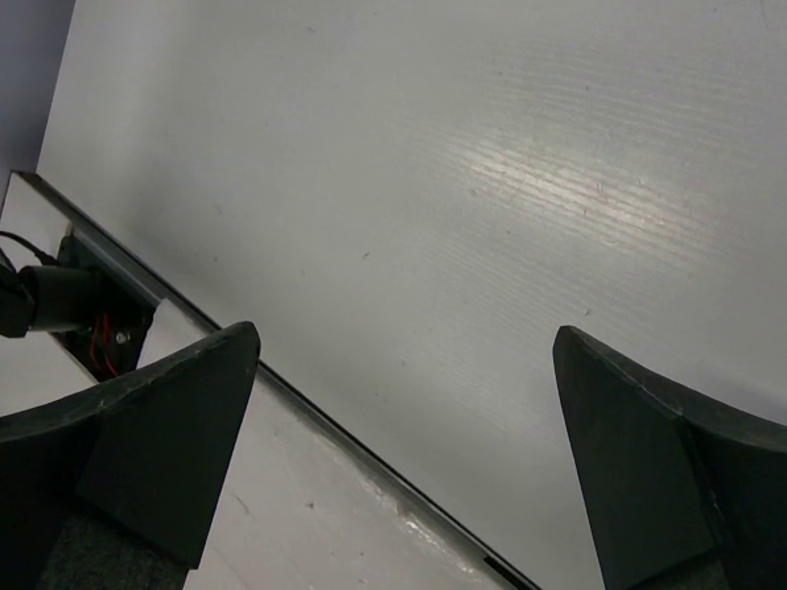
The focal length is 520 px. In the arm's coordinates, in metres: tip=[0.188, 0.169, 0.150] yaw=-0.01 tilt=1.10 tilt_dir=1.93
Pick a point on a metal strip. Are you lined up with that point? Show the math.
Metal strip: at (320, 412)
Spot straight below the gripper: (565, 332)
Error right in the image ≈ -0.171 m
Error up in the image ≈ -0.055 m
Image right, in the arm's axes = (cos(yaw), sin(yaw)) = (cos(-0.01), sin(-0.01)) = (1.000, -0.010)
Image up, in the arm's axes = (-sin(yaw), cos(yaw)) = (0.010, 1.000)
Move = error right * image right + error up * image up = -0.171 * (1.000, -0.010) + (-0.055) * (0.010, 1.000) = (-0.172, -0.053) m
New position = tip + move = (0.188, 0.169) + (-0.172, -0.053) = (0.016, 0.116) m
Distance to move = sqrt((-0.172)^2 + (-0.053)^2) = 0.180 m
Lined up (within 0.02 m)? 0.180 >= 0.02, so no
